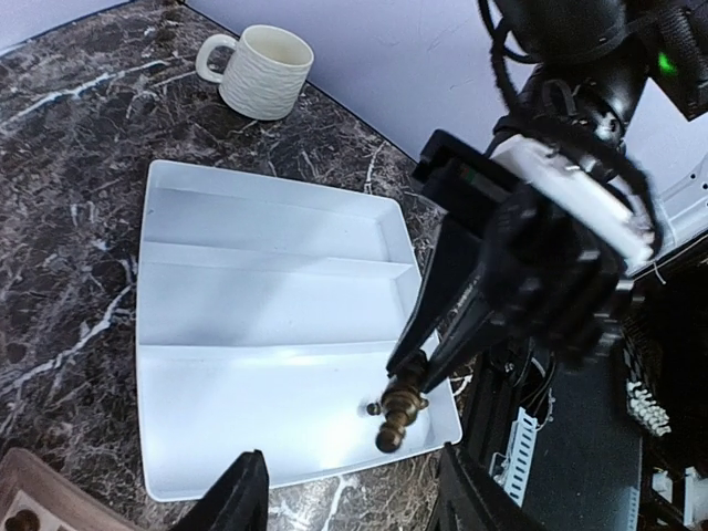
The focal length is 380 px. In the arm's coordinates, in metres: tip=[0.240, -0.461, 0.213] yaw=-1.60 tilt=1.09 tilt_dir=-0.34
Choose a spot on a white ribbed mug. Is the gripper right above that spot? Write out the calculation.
White ribbed mug: pixel (263, 69)
Where the gripper would land: (216, 474)
Offset right in the picture: about -0.037 m, ignoring height (the point only appears right of the landing spot because of the viewpoint)
Offset up in the picture: about 0.383 m
Picture right, in the arm's axes = (cos(yaw), sin(yaw)) = (cos(-1.60), sin(-1.60)) = (-0.029, -1.000)
Picture up, in the arm's axes = (-sin(yaw), cos(yaw)) = (1.000, -0.029)
Move = offset right * picture right + offset up * picture up = -0.037 * (-0.029, -1.000) + 0.383 * (1.000, -0.029) = (0.384, 0.026) m
Target = tip + move = (0.240, -0.461) + (0.384, 0.026) = (0.624, -0.435) m
Length of the move = sqrt(0.384^2 + 0.026^2) = 0.385 m
Lined up (within 0.02 m)? 0.385 >= 0.02, so no
